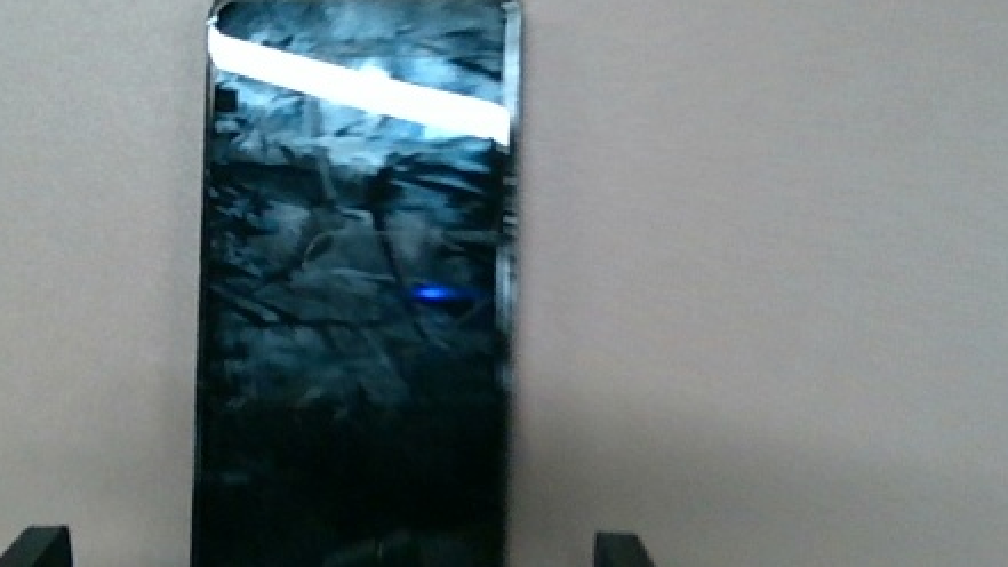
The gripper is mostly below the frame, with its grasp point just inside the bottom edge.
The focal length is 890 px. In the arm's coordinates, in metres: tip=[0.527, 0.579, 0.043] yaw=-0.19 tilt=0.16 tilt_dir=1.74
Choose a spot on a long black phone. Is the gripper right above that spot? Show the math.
Long black phone: pixel (357, 341)
Where the gripper would land: (359, 503)
Gap right in the picture ≈ 0.001 m
Gap up in the picture ≈ 0.037 m
Picture right, in the arm's axes = (cos(yaw), sin(yaw)) = (cos(-0.19), sin(-0.19)) = (0.982, -0.189)
Picture up, in the arm's axes = (-sin(yaw), cos(yaw)) = (0.189, 0.982)
Move = gap right * picture right + gap up * picture up = 0.001 * (0.982, -0.189) + 0.037 * (0.189, 0.982) = (0.008, 0.036) m
Goal = tip + move = (0.527, 0.579) + (0.008, 0.036) = (0.535, 0.615) m
Length of the move = sqrt(0.008^2 + 0.036^2) = 0.037 m
Lined up (within 0.02 m)? 0.037 >= 0.02, so no
